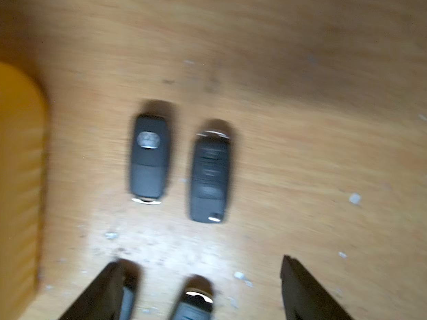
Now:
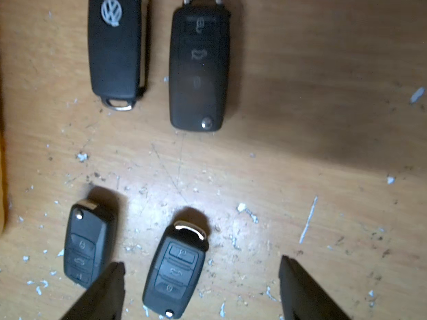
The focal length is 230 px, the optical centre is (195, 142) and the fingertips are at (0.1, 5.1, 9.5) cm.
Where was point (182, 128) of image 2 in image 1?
[197, 221]
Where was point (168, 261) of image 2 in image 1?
out of view
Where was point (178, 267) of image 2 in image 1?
out of view
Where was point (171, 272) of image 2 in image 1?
out of view
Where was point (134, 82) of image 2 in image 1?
[161, 187]
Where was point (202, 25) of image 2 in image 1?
[213, 153]
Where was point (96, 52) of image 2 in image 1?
[135, 165]
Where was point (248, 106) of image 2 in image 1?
[243, 201]
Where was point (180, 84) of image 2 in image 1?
[197, 191]
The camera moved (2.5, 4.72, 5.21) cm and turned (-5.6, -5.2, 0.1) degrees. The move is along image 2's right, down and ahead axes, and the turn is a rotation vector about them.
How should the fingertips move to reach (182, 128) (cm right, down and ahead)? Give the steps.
Match in image 1: (197, 221)
Lens distortion: small, but non-square pixels can throw off triangulation
Depth ≈ 13.2 cm
Right of the camera = (x - centre x) × depth / focal length = (182 - 195) × 13.2 / 230 = -0.7 cm
Down from the camera = (y - centre y) × depth / focal length = (128 - 142) × 13.2 / 230 = -0.8 cm
From the fingertips = (right, down, depth) - fingertips = (-0.7, -0.8, 13.2) - (0.1, 5.1, 9.5) = (-0.8, -5.9, 3.7) cm
Between the fingers? no
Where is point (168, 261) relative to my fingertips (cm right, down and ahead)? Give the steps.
Match in image 1: out of view, so can't triangulate
Depth ≈ 15.1 cm
Right of the camera ≈ -1.8 cm
Down from the camera ≈ 7.3 cm
From the fingertips = (right, down, depth) - fingertips = (-1.8, 7.3, 15.1) - (0.1, 5.1, 9.5) = (-1.9, 2.2, 5.6) cm
Between the fingers? no
